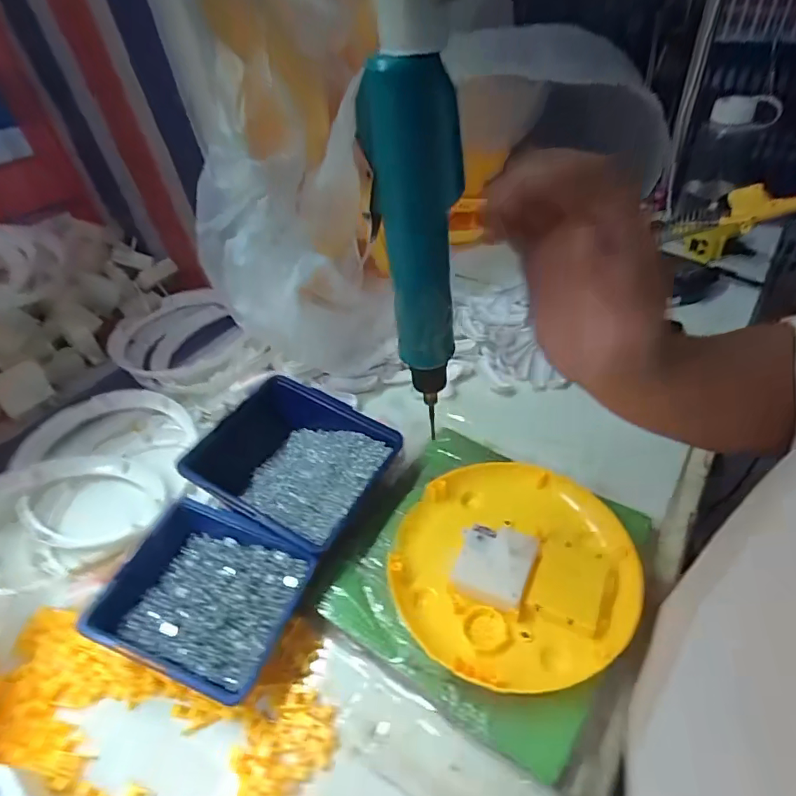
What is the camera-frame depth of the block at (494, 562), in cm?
38.8
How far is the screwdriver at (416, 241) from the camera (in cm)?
26.8
